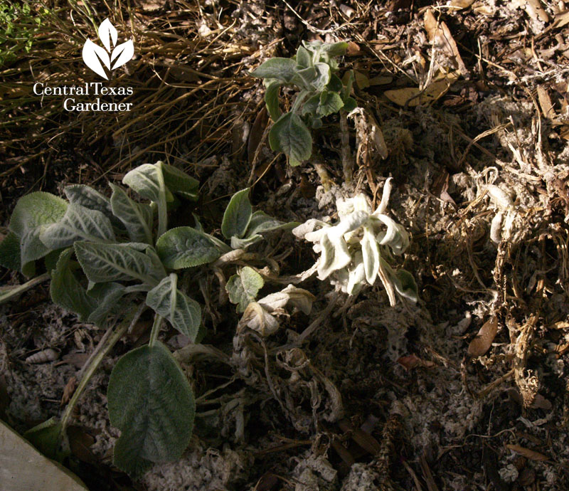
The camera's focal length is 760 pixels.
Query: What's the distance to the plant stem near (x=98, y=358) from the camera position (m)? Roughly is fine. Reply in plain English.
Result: The plant stem near (x=98, y=358) is at a depth of 0.59 meters.
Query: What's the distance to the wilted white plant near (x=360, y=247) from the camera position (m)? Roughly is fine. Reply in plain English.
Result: The wilted white plant near (x=360, y=247) is at a depth of 0.55 meters.
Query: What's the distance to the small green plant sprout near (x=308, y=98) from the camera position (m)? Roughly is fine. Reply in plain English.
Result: The small green plant sprout near (x=308, y=98) is at a depth of 0.63 meters.
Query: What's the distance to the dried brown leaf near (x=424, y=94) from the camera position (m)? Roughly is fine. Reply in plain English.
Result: The dried brown leaf near (x=424, y=94) is at a depth of 0.67 meters.
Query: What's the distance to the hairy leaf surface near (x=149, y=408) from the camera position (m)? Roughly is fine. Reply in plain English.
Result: The hairy leaf surface near (x=149, y=408) is at a depth of 0.56 meters.
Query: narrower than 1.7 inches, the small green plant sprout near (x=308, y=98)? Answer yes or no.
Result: No
